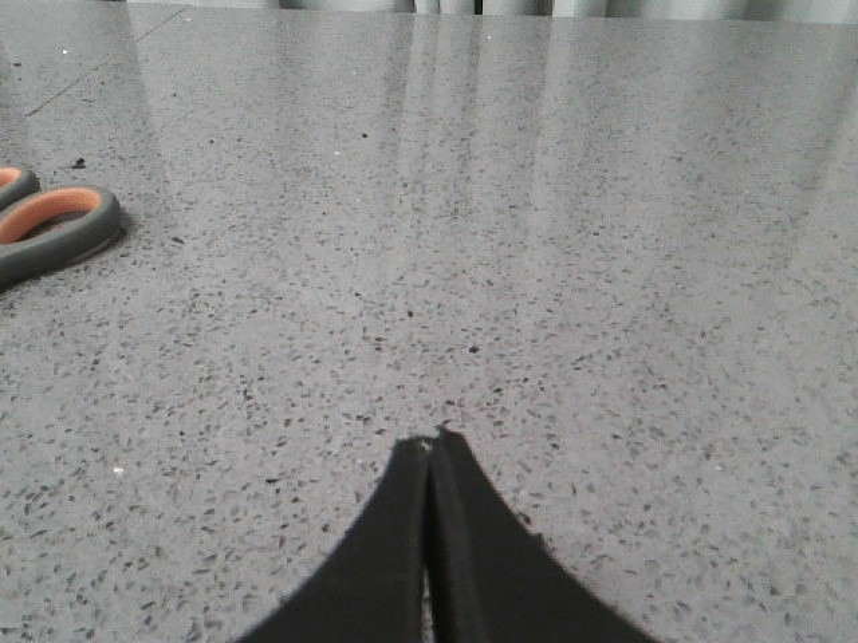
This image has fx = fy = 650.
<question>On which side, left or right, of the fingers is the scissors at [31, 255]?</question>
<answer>left</answer>
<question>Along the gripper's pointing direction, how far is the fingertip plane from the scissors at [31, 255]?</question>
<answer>127 mm</answer>
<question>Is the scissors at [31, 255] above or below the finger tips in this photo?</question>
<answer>above</answer>
